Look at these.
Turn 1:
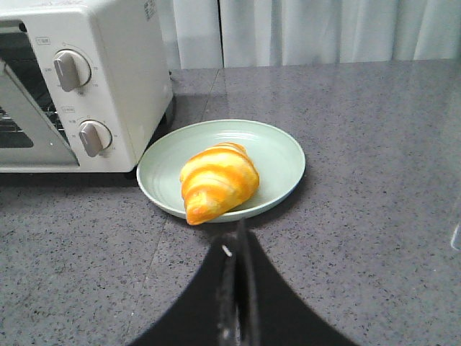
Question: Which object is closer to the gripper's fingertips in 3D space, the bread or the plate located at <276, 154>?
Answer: the bread

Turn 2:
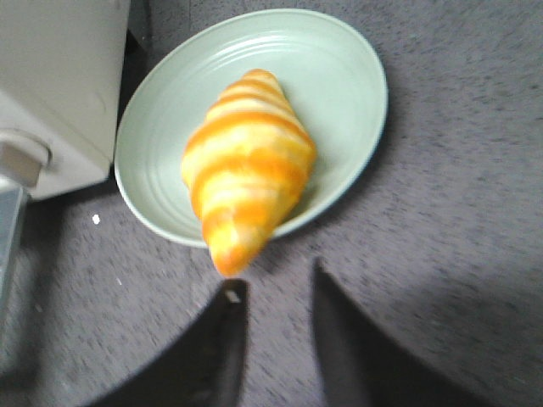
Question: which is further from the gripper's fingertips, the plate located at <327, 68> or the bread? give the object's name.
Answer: the plate

